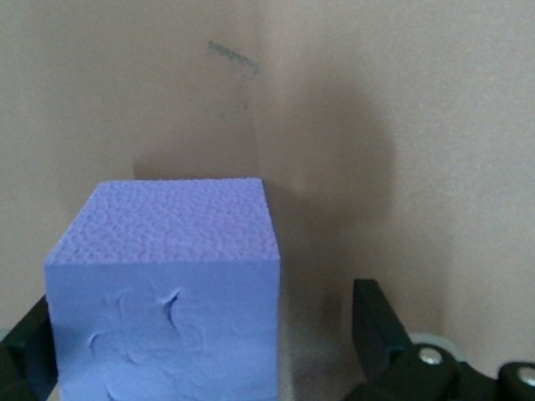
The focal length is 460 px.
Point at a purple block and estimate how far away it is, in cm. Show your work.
Position in the image: (164, 269)
Edges: (46, 294), (278, 294)
Size in pixels = 278 - 46 = 232 px
True size ≈ 5.7 cm
Depth = focal length · true size / size in pixels = 460 · 5.7 / 232 = 11.3 cm
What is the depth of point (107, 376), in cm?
11.8
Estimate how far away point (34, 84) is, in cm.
16.9
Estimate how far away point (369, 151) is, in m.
0.163
